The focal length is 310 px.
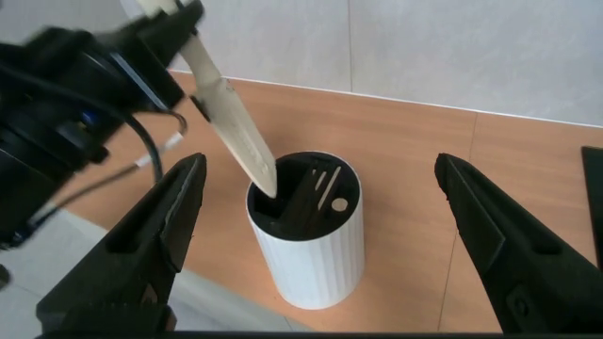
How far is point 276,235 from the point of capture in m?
0.371

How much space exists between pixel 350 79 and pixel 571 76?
45.1 centimetres

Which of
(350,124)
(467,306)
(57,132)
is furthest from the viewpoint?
(350,124)

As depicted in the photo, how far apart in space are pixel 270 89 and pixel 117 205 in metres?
0.517

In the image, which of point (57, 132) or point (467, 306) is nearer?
point (57, 132)

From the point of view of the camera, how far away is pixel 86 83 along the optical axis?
228 mm

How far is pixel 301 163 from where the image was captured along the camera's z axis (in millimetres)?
431

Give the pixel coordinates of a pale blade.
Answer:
(232, 118)

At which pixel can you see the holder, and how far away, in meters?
[306,254], 0.370 meters

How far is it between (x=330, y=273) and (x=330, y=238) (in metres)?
0.073

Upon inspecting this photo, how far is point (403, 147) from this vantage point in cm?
70.8

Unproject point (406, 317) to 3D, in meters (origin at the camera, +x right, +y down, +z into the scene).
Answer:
(0.157, 0.222, 0.457)

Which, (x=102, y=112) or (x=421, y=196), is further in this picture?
(x=421, y=196)

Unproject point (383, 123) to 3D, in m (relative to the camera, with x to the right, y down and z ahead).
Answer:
(0.208, -0.114, 0.774)

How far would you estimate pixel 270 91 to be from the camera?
3.027 ft

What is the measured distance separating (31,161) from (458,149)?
27.70 inches

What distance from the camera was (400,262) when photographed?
20.33 inches

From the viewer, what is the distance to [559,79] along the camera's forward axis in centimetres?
58.7

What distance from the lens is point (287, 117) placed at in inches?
32.71
